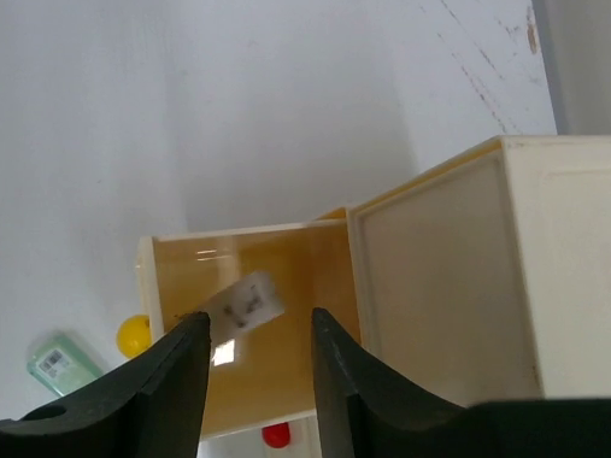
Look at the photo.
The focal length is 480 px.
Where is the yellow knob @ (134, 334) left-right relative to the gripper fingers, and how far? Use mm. Left 53 millimetres
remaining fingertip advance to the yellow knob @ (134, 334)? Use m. 0.020 metres
